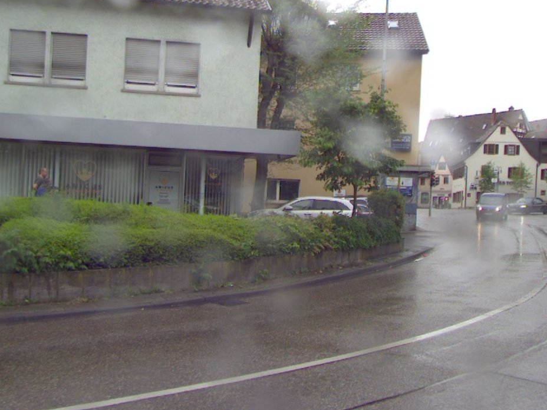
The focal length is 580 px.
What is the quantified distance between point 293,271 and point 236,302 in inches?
73.9

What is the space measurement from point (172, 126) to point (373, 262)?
6.46 meters

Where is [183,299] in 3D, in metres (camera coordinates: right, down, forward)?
(-1.50, 1.49, 9.48)

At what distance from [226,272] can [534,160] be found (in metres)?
76.3

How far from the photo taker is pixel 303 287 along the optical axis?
12647 millimetres

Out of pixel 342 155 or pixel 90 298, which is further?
pixel 342 155

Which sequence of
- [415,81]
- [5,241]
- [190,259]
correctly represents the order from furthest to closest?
[415,81]
[190,259]
[5,241]

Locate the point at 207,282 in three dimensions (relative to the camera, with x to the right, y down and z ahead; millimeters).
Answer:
(-1196, 1336, 10360)

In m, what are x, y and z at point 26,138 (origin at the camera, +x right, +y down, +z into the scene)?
(-7.03, -1.83, 16.03)

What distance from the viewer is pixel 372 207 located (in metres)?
17.9

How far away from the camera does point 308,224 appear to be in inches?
514

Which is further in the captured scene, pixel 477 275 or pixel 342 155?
pixel 342 155

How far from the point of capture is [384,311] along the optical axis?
56.4ft

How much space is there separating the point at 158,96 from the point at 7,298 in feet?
32.1

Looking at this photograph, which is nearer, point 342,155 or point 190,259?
point 190,259

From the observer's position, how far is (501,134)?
78865 mm

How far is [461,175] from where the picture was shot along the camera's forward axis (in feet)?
262

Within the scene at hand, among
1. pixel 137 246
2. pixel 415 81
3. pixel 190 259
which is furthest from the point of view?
pixel 415 81

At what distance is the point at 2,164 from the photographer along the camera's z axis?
16.1 meters

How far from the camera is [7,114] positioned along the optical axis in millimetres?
15163

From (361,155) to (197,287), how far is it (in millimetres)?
5977

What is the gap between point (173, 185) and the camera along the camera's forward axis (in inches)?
695

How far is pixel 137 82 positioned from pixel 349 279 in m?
8.16
